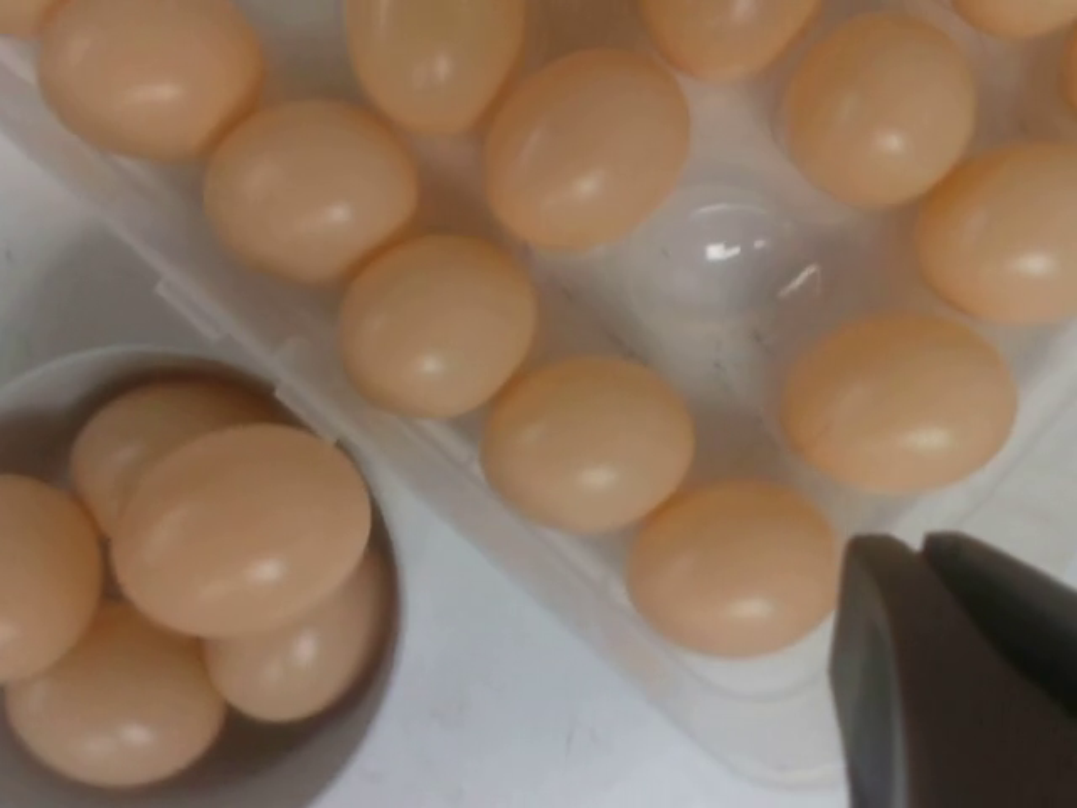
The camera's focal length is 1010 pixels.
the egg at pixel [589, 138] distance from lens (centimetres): 23.8
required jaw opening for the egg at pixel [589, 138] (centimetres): 5.2
